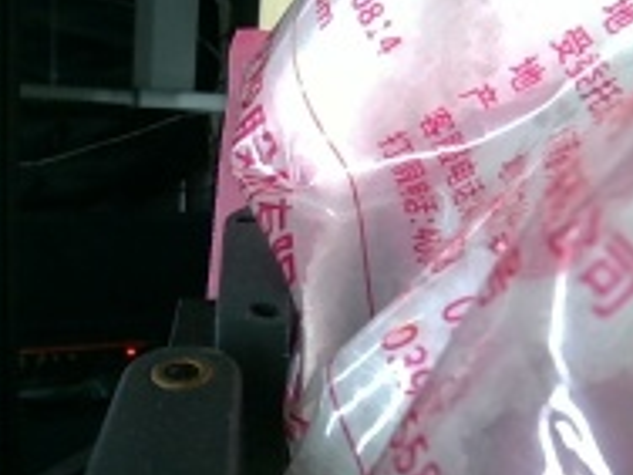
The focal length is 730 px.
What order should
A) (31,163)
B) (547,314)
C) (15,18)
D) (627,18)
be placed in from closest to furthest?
(547,314) → (627,18) → (15,18) → (31,163)

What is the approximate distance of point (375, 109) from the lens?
0.105 meters

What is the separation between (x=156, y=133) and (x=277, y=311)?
1.603m

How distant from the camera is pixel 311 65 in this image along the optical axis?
113 mm

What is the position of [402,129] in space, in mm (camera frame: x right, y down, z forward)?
(12, -15, 103)

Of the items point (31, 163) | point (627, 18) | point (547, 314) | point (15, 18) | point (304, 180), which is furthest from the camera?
point (31, 163)

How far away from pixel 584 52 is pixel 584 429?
0.051m

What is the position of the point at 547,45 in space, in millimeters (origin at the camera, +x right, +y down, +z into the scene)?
(29, -24, 95)

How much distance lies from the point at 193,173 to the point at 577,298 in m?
1.711

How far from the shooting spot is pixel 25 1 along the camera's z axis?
4.722 feet

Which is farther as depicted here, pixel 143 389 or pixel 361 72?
pixel 361 72

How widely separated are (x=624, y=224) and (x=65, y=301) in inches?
66.01

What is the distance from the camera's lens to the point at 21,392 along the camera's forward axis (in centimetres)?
155.5

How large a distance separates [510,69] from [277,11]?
0.398 meters

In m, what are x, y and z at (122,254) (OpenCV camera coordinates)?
(-0.447, 0.040, 1.668)

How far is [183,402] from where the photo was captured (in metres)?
0.072

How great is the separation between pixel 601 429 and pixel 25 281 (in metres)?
1.640

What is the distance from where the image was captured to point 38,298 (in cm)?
158.7

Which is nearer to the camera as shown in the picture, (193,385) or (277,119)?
(193,385)

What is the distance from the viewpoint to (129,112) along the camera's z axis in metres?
1.579

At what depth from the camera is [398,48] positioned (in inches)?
4.01

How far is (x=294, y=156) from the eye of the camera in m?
0.114

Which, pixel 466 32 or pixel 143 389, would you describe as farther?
pixel 466 32
